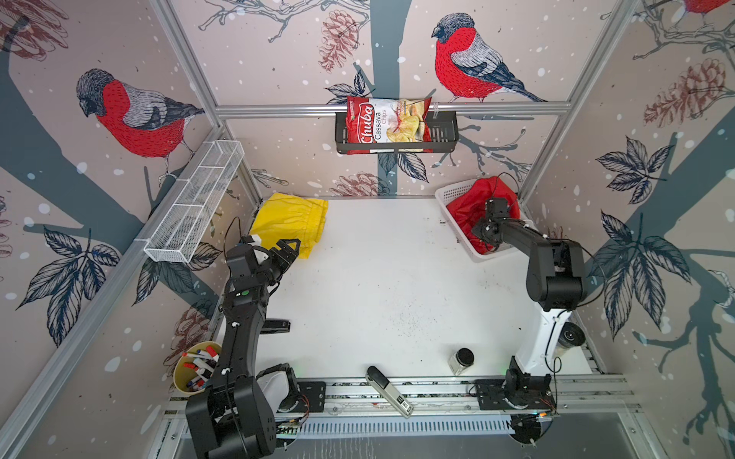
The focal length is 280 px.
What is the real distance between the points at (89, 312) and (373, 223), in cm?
84.6
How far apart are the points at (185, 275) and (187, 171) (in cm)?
30.8
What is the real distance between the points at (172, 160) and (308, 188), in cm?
54.3
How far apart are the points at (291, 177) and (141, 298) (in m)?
0.69
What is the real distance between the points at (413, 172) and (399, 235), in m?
0.30
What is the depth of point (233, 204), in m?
1.14
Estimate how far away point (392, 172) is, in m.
1.22
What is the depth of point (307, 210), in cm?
112.8
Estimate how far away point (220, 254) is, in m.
1.01
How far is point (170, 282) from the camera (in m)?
0.77
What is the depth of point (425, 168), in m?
1.20
